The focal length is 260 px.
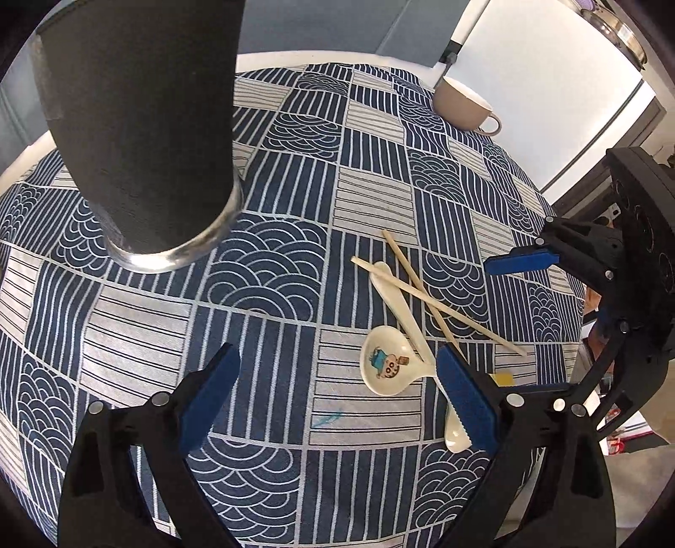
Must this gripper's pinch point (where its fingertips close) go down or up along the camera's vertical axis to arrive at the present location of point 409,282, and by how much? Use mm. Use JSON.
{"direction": "up", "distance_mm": 29}

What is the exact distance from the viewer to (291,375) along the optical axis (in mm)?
137

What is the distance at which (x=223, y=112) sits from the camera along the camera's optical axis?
10.1 centimetres

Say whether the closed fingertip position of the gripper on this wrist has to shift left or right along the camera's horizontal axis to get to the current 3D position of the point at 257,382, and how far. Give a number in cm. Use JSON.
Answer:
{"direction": "left", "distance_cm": 4.3}

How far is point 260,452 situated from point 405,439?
0.089 metres

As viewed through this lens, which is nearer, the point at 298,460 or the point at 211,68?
the point at 211,68

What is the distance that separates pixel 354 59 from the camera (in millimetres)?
394

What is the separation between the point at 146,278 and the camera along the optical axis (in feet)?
0.437

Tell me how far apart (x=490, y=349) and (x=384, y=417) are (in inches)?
4.37

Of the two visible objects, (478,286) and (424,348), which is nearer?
(424,348)

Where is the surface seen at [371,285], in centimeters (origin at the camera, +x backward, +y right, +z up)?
(-17.8, 2.4, -0.7)

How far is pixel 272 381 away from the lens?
0.133 metres

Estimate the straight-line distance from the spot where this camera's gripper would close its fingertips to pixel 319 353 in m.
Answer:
0.023

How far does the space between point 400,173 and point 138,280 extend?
245 millimetres

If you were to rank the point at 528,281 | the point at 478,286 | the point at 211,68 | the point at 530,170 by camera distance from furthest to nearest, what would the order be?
the point at 530,170, the point at 528,281, the point at 478,286, the point at 211,68

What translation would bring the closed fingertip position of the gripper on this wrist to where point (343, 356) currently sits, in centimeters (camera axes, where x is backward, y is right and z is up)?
(-2.0, 0.5, -1.5)

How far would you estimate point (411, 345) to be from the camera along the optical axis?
0.539 feet

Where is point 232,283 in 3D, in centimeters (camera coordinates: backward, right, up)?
(-15.0, -6.3, -0.6)

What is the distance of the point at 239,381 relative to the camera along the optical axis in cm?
12.8

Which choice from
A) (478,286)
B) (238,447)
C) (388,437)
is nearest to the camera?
(238,447)

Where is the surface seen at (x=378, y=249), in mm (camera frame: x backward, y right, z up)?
(-193, 31, 18)

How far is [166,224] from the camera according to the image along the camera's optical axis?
118mm

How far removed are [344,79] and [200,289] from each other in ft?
1.209

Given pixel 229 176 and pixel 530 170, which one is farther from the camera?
pixel 530 170

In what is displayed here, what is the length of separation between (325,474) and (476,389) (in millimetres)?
102

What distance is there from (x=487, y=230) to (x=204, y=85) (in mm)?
284

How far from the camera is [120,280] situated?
0.413 feet
